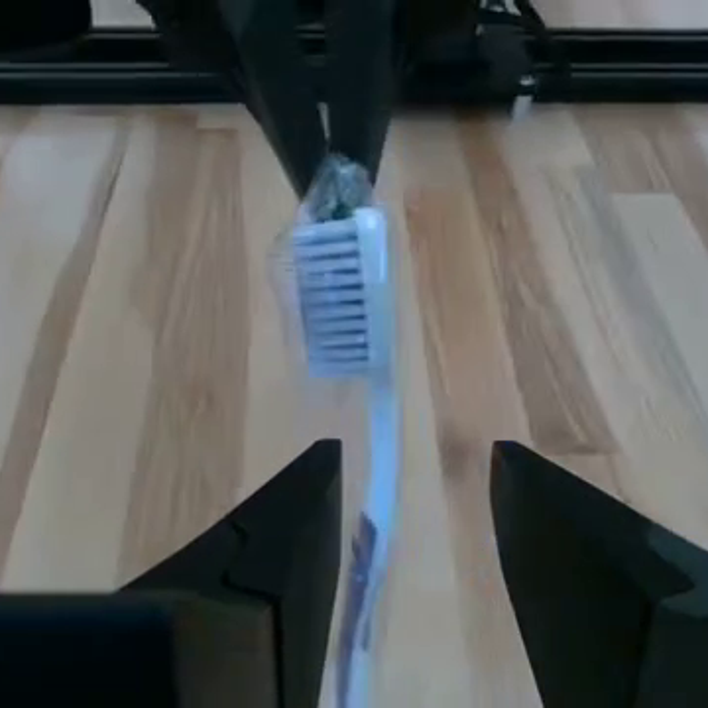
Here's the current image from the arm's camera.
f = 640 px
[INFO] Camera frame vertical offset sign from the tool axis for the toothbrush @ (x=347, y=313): Up
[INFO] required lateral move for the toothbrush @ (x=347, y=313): Left
